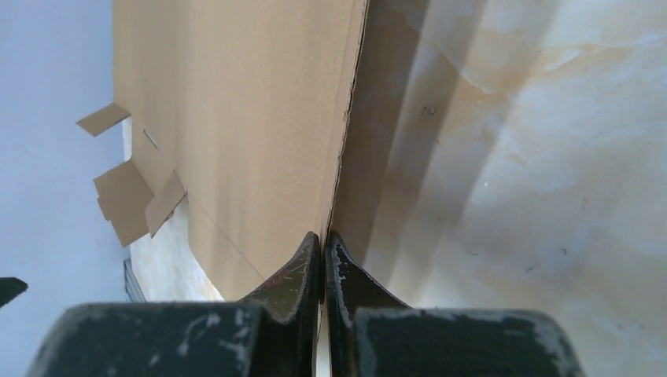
How much distance separates the camera from the point at column 480, row 67? Answer in a sentence.
=> The depth of the point at column 480, row 67 is 11.4 cm.
How much distance separates the camera from the paper box at column 236, row 118? Answer in a sentence.
=> The depth of the paper box at column 236, row 118 is 24.0 cm.
How much distance separates the camera from the point at column 45, row 315? Answer in a sentence.
=> The depth of the point at column 45, row 315 is 63.3 cm.
How much distance separates the camera from the point at column 11, row 158? Answer in a sentence.
=> The depth of the point at column 11, row 158 is 51.3 cm.
How much distance separates the camera from the point at column 410, row 287? Answer in a sentence.
=> The depth of the point at column 410, row 287 is 14.9 cm.
How much distance separates the camera from the point at column 639, row 33? Answer in a sentence.
=> The depth of the point at column 639, row 33 is 8.5 cm.
What distance separates the point at column 541, row 40 from the camera? Answer in a sentence.
=> The camera is separated from the point at column 541, row 40 by 10.0 cm.
Camera-to-point at column 359, row 214 range? Answer in a sentence.
=> The distance from the camera to the point at column 359, row 214 is 16.7 cm.
